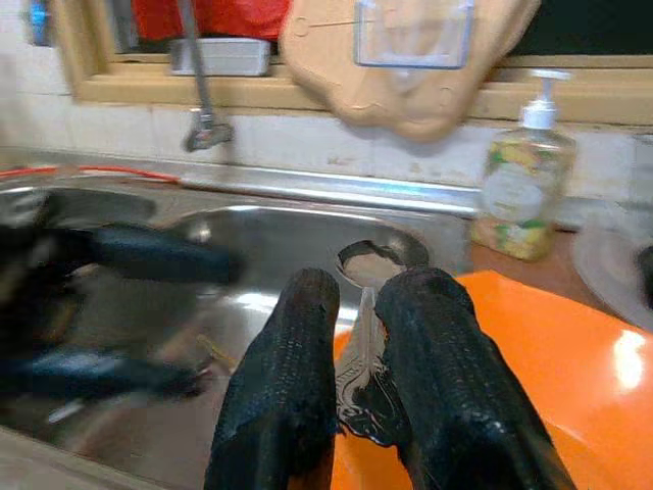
Input: I'm trying to tell which is farther from the camera, the surface at (631, 453) or the surface at (424, 238).
A. the surface at (424, 238) B. the surface at (631, 453)
Output: A. the surface at (424, 238)
Input: how about the surface at (269, 213), is it farther than 30 cm from the camera
A. No B. Yes
Output: B. Yes
Input: What's the z-distance of the surface at (152, 56) from the camera?
A. 67.5 cm B. 101.8 cm
Output: A. 67.5 cm
